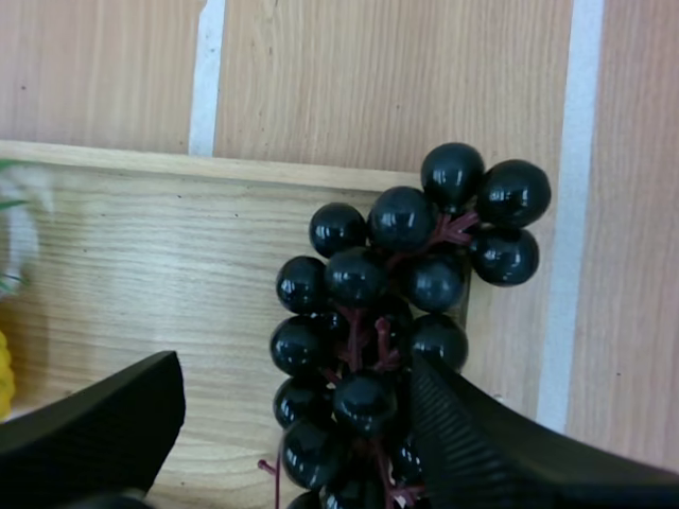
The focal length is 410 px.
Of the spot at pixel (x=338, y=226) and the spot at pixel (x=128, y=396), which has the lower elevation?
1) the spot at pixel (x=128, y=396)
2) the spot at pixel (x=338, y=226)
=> 2)
